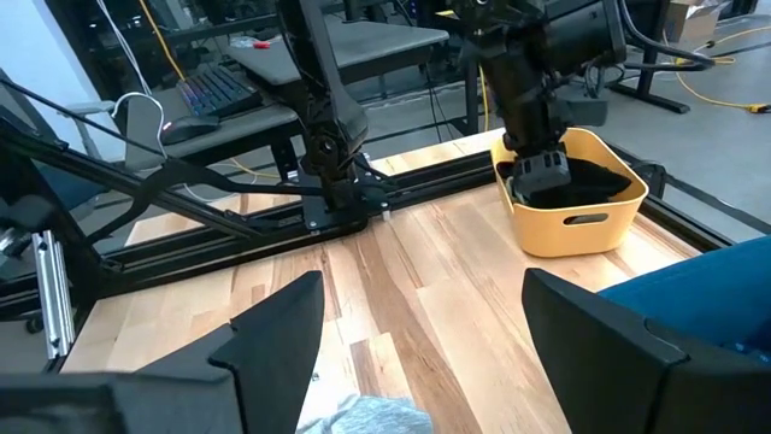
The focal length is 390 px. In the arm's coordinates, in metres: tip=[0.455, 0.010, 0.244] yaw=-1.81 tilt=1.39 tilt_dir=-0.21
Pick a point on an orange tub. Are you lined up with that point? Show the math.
Orange tub: pixel (570, 220)
Spot straight below the gripper: below the image
Offset right in the image ≈ 0.150 m
Offset up in the image ≈ 0.280 m
Image right, in the arm's axes = (cos(yaw), sin(yaw)) = (cos(-1.81), sin(-1.81)) = (-0.237, -0.972)
Image up, in the arm's axes = (-sin(yaw), cos(yaw)) = (0.972, -0.237)
Move = offset right × image right + offset up × image up = 0.150 × (-0.237, -0.972) + 0.280 × (0.972, -0.237) = (0.237, -0.212) m
Goal = tip + move = (0.455, 0.010) + (0.237, -0.212) = (0.692, -0.202) m
Distance to move = √(0.237² + (-0.212)²) = 0.318 m
Lined up (within 0.02 m)? 0.318 ≥ 0.02, so no
